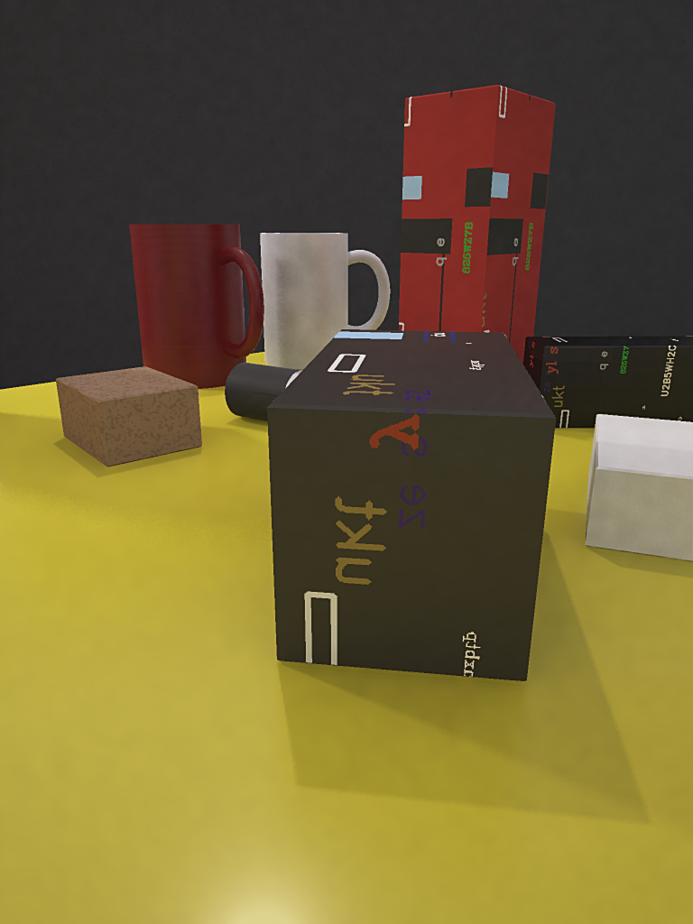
Which is the more distant of the box near (474, 211) and the mug near (310, 293)?
Answer:
mug
Check whether the distance from the camera to pixel (541, 272) is below 5.4 feet. Answer yes or no.
Answer:
No.
I need to know which is nearer the camera, pixel (605, 506) or pixel (540, 309).
Answer:
pixel (605, 506)
is the camera less than 4.2 feet away from pixel (666, 133)
Answer yes or no.
Answer:
No.
Please tell me the depth of pixel (127, 380) as seen from the camera. (in feet)
Answer:
1.2
